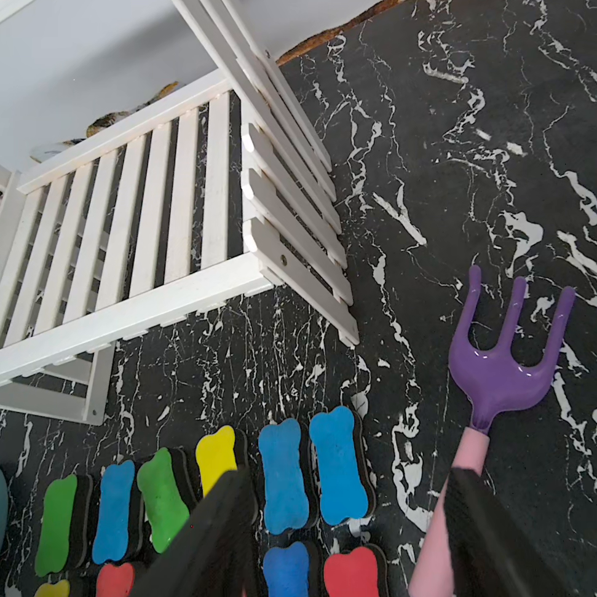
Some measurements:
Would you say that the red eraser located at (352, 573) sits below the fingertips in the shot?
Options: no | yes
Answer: yes
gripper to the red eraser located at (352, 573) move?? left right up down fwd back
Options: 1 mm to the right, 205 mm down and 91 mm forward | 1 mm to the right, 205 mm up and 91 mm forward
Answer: 1 mm to the right, 205 mm down and 91 mm forward
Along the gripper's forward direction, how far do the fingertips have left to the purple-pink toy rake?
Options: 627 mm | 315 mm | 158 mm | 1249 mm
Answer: 158 mm
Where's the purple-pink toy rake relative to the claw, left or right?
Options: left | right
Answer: right
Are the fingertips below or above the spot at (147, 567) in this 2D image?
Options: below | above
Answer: above
